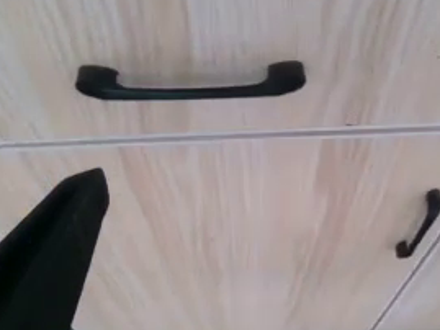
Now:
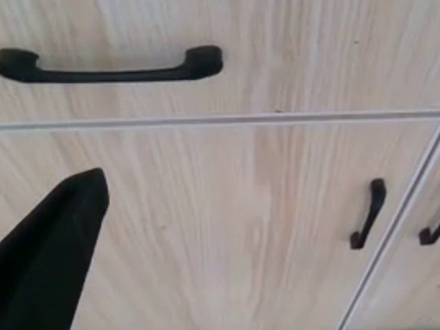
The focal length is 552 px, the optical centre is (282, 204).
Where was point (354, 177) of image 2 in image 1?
[411, 188]
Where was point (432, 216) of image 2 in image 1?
out of view
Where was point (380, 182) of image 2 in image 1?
[437, 192]
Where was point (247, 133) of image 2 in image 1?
[314, 146]
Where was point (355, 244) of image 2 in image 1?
[402, 252]
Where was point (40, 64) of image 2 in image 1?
[119, 81]
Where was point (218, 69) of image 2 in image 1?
[298, 85]
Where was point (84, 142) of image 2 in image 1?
[148, 157]
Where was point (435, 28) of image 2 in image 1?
out of view
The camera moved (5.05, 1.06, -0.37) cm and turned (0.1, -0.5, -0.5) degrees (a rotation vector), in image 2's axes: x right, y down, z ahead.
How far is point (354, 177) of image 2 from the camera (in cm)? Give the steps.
Match in image 1: (411, 188)
Lens distortion: small
Without the rotation = (411, 188) rotated by (-0.1, 0.5, 0.5) degrees = (416, 190)
Shift in x = 416 − 354 = 62 px
Pixels from centre = 416 − 282 = 134 px
Depth = (focal length × move right − pixels from centre × move ahead) ÷ shift = (552 × 5.05 − 134 × (-0.37)) ÷ 62 = (2787.6 − (-49.58)) ÷ 62 = 2837.18 ÷ 62 = 45.8 cm
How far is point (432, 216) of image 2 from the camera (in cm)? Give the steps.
Match in image 1: out of view, so can't triangulate
Depth by eye ≈ 53.0 cm
